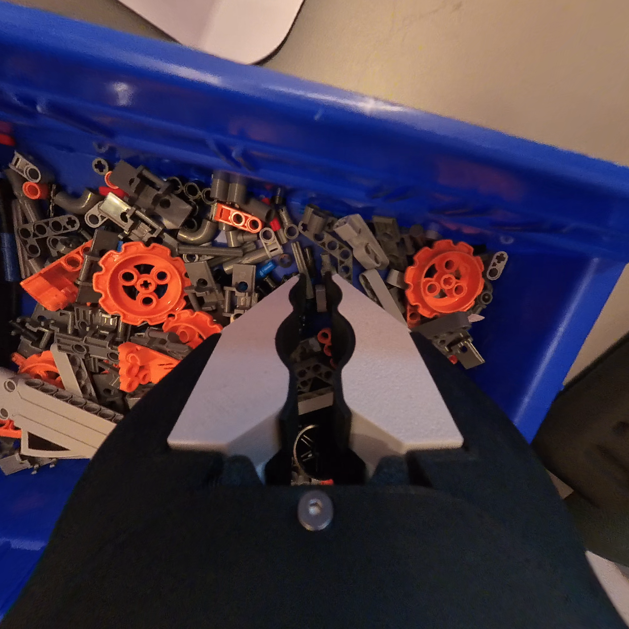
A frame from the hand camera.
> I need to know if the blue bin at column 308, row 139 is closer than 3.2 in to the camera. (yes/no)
yes
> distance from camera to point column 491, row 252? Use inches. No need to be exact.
approx. 6 in
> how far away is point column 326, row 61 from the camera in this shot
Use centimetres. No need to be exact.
approx. 13 cm
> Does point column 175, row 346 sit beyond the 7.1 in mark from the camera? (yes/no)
no
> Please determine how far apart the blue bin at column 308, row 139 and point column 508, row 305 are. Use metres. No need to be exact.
approx. 0.14 m
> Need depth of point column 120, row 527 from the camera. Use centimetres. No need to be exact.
approx. 5 cm
